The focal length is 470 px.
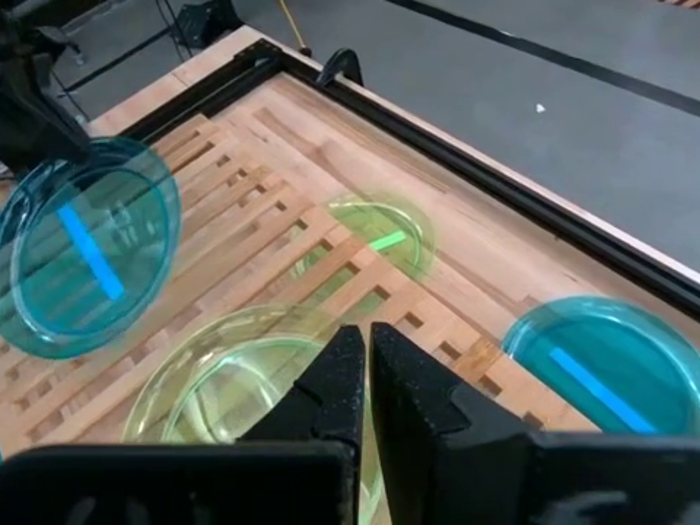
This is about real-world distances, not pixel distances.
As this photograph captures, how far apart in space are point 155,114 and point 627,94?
181.0cm

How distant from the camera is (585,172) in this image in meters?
1.675

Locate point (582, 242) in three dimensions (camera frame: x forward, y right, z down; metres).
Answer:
(0.472, 0.224, -0.019)

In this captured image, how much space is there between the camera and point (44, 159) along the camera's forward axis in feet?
1.072

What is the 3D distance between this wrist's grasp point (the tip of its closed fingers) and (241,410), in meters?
0.177

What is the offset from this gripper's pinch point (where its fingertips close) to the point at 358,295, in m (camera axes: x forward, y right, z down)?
(0.182, 0.001, 0.001)

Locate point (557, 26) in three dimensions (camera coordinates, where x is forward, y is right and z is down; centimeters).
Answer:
(218.5, 93.1, -106.1)

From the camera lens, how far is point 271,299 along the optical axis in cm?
30.1

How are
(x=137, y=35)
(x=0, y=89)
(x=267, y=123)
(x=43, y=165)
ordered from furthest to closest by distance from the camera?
(x=137, y=35) → (x=267, y=123) → (x=43, y=165) → (x=0, y=89)

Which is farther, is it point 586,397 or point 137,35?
point 137,35

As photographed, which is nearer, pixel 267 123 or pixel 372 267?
pixel 372 267

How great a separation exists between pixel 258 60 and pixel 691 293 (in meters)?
0.661

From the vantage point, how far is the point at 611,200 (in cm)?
158.7

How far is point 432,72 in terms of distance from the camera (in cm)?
217.0

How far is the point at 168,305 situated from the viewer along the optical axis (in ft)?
1.014

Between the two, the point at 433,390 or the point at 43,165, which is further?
the point at 43,165

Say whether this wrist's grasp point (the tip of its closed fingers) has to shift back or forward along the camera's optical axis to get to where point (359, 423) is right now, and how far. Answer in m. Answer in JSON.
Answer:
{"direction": "back", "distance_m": 0.046}

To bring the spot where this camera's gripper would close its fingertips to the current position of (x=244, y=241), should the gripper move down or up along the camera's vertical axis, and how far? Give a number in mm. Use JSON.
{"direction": "up", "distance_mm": 34}

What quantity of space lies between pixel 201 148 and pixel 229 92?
373 millimetres

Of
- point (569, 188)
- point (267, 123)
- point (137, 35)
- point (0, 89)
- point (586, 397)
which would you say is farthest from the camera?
point (137, 35)

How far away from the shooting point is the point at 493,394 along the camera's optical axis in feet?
0.804

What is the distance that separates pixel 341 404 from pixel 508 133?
1953mm

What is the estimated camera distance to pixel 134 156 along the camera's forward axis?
0.333 meters

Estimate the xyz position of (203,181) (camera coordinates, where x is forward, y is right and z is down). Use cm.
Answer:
(37.8, -11.9, -6.6)

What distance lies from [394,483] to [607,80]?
2224mm

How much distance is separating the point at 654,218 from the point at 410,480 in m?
1.733

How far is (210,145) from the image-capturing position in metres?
0.406
